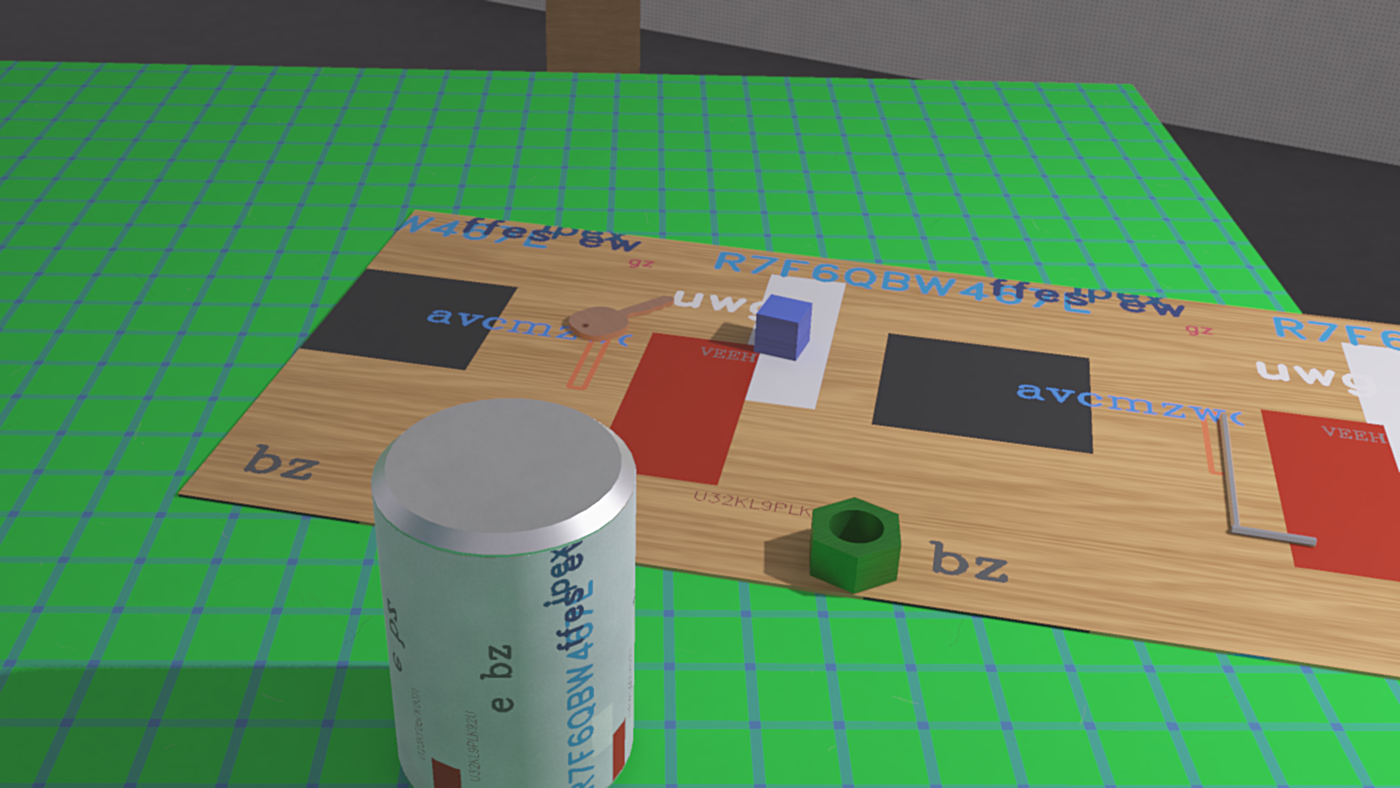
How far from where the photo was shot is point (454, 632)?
1.356ft

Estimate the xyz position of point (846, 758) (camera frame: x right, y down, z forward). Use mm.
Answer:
(47, 116, 484)

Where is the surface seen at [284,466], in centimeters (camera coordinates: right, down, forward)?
(-16.6, 2.9, 60.7)

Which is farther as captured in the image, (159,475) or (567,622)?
(159,475)

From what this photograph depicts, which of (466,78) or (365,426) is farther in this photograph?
(466,78)

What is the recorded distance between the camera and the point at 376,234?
786mm

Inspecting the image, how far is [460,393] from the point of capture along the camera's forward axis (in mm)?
657

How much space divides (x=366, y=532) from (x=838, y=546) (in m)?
0.178

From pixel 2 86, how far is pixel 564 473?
686mm

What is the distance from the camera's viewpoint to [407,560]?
408mm

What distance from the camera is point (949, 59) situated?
11.305ft

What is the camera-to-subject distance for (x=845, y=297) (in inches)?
29.18

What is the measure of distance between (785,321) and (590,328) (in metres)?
0.091

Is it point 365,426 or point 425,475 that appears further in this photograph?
point 365,426

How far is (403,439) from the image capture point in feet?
1.423

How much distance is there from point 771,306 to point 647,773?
0.270 m

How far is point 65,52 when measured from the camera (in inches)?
136.41
